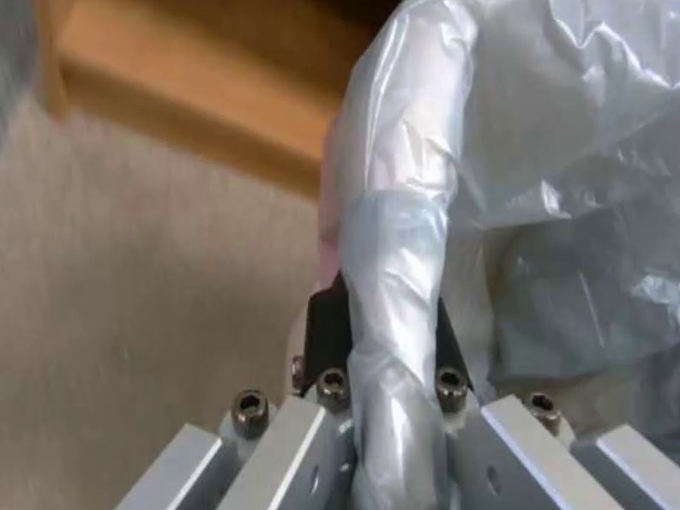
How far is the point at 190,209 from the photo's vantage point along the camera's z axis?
0.424 meters

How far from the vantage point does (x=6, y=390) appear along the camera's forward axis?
0.303m

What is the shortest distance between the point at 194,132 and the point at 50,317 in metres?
0.181

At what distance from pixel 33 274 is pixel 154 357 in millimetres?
112

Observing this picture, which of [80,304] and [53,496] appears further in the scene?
[80,304]

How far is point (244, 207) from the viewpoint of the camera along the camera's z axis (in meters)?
0.450

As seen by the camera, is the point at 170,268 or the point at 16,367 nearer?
the point at 16,367

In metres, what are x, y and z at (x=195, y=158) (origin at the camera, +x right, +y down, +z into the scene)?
(-0.153, -0.077, 0.445)

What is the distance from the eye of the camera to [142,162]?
0.419 metres

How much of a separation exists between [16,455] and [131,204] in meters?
0.185

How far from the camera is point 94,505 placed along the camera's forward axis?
297 mm

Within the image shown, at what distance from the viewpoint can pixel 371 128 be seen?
11.8cm

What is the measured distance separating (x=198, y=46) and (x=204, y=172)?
0.093m

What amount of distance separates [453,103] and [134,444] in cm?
31.3

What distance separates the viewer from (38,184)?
1.215ft

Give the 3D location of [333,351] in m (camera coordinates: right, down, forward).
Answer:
(-0.002, 0.020, 0.113)

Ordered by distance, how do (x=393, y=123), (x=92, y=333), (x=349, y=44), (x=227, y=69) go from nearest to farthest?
(x=393, y=123) → (x=92, y=333) → (x=227, y=69) → (x=349, y=44)

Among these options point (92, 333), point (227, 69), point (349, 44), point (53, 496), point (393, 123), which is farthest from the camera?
point (349, 44)

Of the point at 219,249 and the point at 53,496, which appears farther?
the point at 219,249

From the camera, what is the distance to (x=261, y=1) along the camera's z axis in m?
0.480

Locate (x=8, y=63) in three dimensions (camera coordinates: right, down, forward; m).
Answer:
(-0.321, -0.139, 0.399)

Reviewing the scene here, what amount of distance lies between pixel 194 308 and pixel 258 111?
157 millimetres

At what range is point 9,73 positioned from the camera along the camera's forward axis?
397 mm
